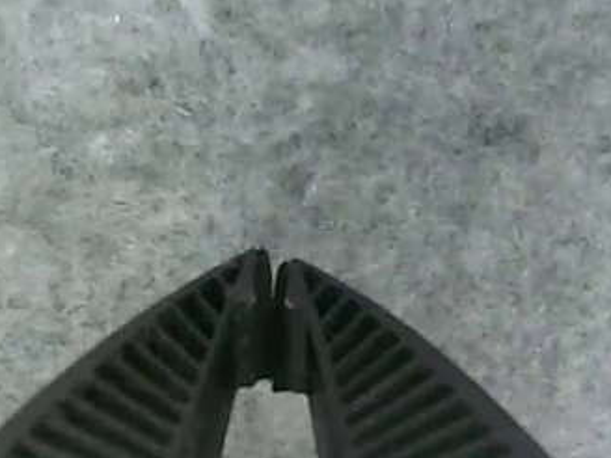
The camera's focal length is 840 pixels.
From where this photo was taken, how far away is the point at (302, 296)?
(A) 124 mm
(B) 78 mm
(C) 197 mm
(A)
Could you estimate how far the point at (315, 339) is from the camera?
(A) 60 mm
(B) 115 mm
(B)
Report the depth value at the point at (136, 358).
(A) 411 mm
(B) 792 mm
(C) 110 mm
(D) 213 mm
(C)
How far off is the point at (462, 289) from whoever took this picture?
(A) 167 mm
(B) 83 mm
(A)
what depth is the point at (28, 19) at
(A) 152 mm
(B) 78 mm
(A)
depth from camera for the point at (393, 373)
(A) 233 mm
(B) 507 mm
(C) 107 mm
(C)
